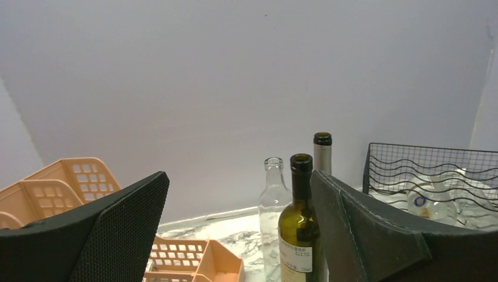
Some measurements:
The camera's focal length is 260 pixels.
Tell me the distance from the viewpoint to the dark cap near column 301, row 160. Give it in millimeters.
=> 329 mm from the camera.
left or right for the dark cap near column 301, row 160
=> Right, no doubt.
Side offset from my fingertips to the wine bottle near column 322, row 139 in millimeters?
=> Something like 118 mm to the right.
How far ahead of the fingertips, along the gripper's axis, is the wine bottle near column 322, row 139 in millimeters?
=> About 175 mm.
